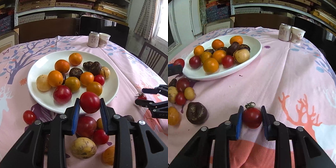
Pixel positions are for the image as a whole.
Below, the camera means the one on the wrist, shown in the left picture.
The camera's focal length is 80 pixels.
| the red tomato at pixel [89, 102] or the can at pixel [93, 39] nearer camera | red tomato |
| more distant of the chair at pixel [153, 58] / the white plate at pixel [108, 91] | chair |
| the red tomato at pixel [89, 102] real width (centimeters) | 2.7 |
